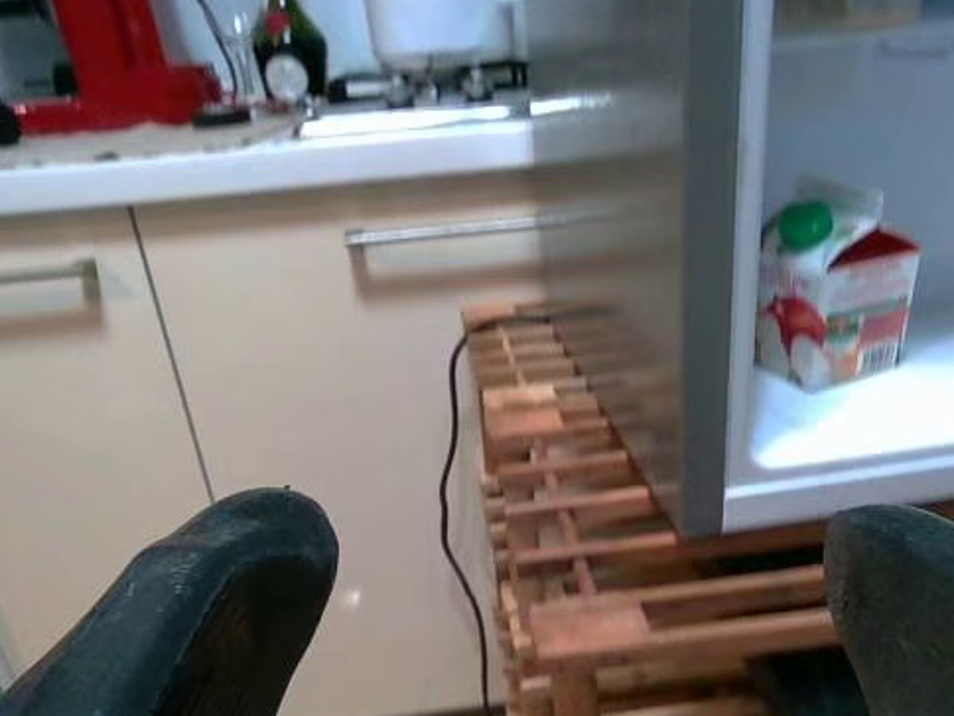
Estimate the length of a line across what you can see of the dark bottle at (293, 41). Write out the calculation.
Real size ≈ 9.0 cm
Edges: (255, 41), (324, 41)
Size in the image = 324 − 255 = 69 px
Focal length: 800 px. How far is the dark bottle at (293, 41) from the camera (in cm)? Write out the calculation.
Depth = focal length × real size / size in the image = 800 × 9.0 / 69 = 104.3 cm
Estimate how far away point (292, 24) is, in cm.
104.8
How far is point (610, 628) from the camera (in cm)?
36.8
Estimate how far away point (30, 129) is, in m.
0.933
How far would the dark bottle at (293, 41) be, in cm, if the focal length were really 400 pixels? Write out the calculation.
Depth = focal length × real size / size in the image = 400 × 9.0 / 69 = 52.2 cm
